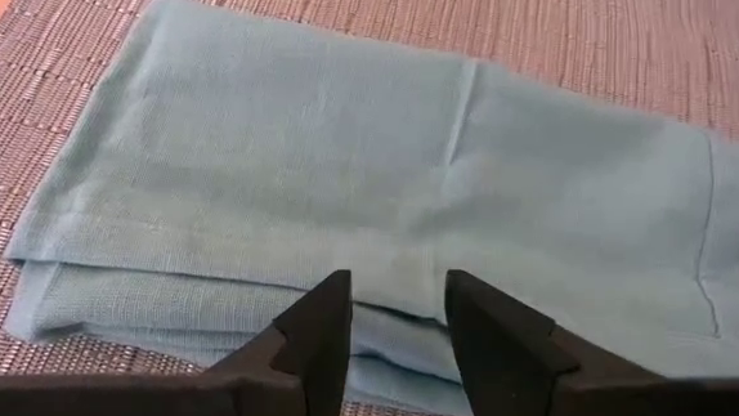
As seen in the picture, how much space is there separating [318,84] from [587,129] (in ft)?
0.339

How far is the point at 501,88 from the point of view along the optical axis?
0.157m

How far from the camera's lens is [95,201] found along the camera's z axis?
0.126 m

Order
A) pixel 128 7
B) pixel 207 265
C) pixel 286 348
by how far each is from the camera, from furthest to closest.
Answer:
pixel 128 7 > pixel 207 265 > pixel 286 348

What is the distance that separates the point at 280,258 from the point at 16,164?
3.86 inches

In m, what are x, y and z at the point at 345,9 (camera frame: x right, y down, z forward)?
(-0.011, -0.091, 0.193)

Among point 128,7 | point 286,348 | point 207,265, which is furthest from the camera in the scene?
point 128,7

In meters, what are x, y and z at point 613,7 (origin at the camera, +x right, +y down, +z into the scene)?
(0.135, -0.112, 0.234)

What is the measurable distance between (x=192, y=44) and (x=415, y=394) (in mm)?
145

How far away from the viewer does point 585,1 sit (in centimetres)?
23.1

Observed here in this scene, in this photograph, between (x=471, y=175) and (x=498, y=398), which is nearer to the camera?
(x=498, y=398)

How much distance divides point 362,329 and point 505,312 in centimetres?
5.7

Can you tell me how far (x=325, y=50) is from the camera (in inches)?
6.09

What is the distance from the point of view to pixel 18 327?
0.360 feet

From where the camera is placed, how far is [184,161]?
0.463ft

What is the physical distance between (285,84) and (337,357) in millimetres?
106

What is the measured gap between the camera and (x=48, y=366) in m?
0.122

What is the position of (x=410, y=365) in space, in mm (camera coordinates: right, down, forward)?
(12, 49, 128)

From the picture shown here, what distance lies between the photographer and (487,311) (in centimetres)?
8.0

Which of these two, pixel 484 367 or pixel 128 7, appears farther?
pixel 128 7

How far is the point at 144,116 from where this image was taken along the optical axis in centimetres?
14.3

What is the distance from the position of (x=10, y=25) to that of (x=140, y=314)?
13.1cm

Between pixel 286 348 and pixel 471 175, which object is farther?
pixel 471 175
